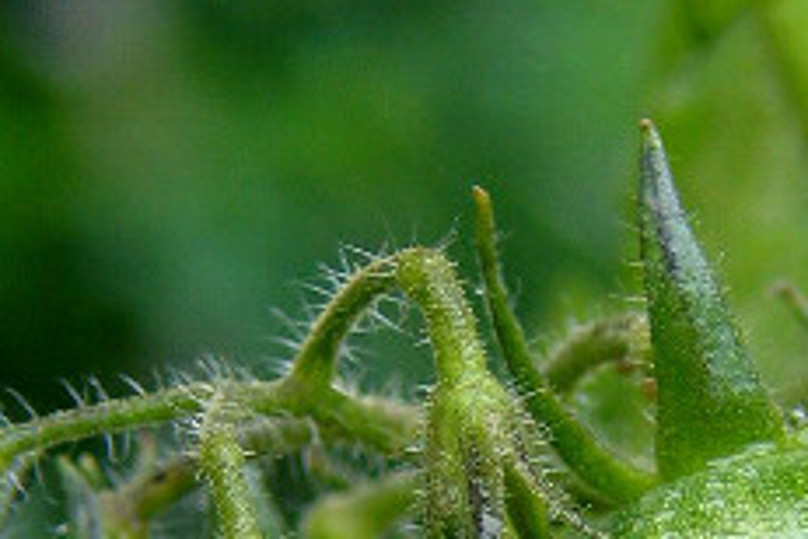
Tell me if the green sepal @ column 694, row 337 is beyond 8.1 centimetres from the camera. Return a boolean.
true

